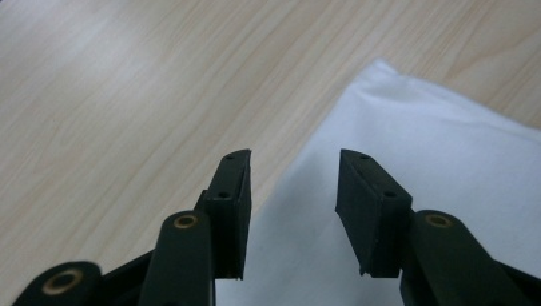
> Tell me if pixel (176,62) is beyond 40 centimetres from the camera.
no
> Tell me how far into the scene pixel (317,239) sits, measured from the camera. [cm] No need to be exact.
14 centimetres
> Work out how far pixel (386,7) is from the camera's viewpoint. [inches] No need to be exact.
7 inches
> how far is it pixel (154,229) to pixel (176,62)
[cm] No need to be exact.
11 centimetres
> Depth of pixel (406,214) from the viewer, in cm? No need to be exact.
7 centimetres
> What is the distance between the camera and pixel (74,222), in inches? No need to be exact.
7 inches
